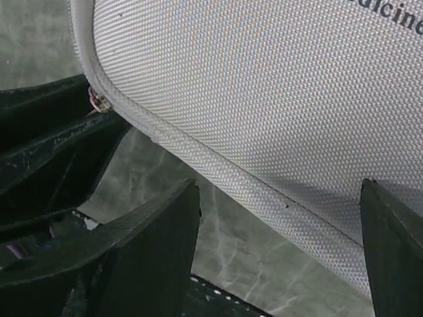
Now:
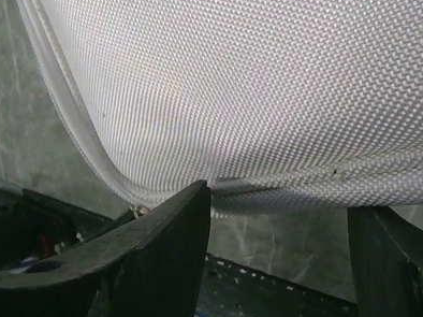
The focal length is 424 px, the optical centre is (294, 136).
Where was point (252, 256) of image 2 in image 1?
[232, 282]
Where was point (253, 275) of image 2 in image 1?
[228, 298]
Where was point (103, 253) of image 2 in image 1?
on the gripper
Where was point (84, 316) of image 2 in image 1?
on the gripper
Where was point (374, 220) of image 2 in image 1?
on the gripper
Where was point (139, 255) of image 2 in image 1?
on the gripper
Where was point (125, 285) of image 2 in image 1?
on the gripper
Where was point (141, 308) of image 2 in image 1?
on the gripper
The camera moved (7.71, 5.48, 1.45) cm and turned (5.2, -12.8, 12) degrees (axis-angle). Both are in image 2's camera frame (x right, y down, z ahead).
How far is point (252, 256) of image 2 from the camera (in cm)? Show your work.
In image 1: (232, 282)
Lens distortion: small
Without the rotation = (232, 282) rotated by (-5.2, 12.8, -12) degrees = (363, 327)
Parallax in x = 363 - 252 = 111 px
Pixels from centre = 363 - 294 = 69 px
Depth = (focal length * move right - pixels from centre * move ahead) / parallax = (424 * 7.71 - 69 * 1.45) / 111 = (3269.04 - 100.05) / 111 = 3168.99 / 111 = 28.5 cm
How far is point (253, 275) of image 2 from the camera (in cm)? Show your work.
In image 1: (228, 298)
Lens distortion: small
Without the rotation = (228, 298) rotated by (-5.2, 12.8, -12) degrees = (363, 344)
Parallax in x = 363 - 253 = 110 px
Pixels from centre = 363 - 294 = 69 px
Depth = (focal length * move right - pixels from centre * move ahead) / parallax = (424 * 7.71 - 69 * 1.45) / 110 = (3269.04 - 100.05) / 110 = 3168.99 / 110 = 28.8 cm
